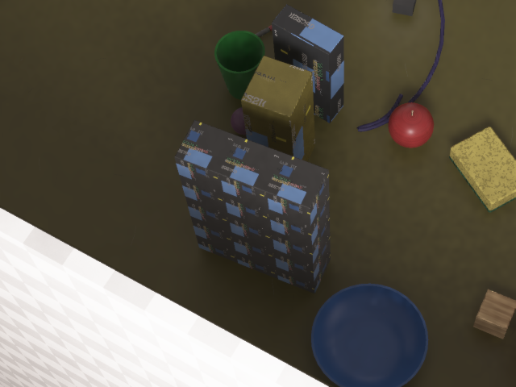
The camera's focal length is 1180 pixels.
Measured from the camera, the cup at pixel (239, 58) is 1.71m away.
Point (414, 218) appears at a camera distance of 1.62m.
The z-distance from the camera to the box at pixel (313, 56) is 1.56m.
